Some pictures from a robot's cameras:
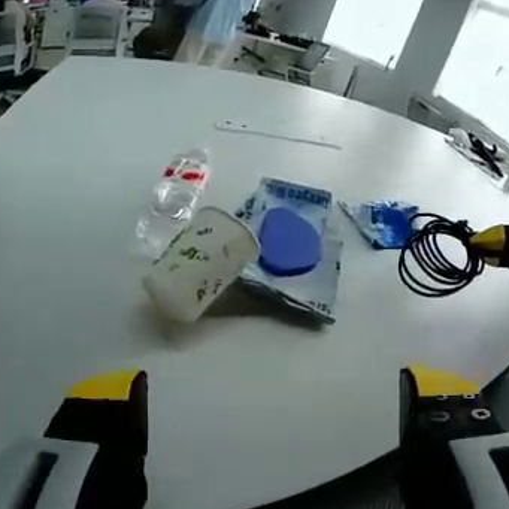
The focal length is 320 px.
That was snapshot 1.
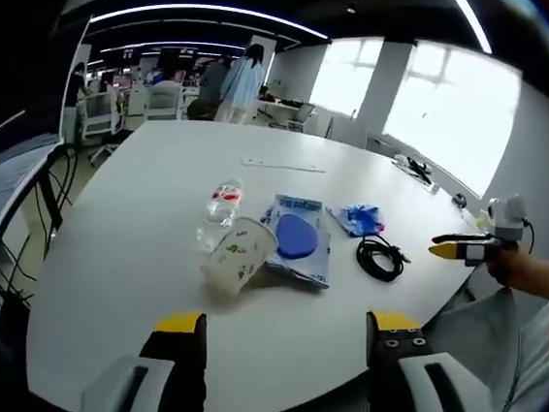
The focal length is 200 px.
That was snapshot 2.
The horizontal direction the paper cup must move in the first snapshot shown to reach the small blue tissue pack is right.
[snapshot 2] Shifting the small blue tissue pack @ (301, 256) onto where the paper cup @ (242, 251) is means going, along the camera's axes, 7.3 cm to the left, 2.1 cm up and 10.1 cm back.
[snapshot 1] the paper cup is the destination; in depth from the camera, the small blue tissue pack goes closer
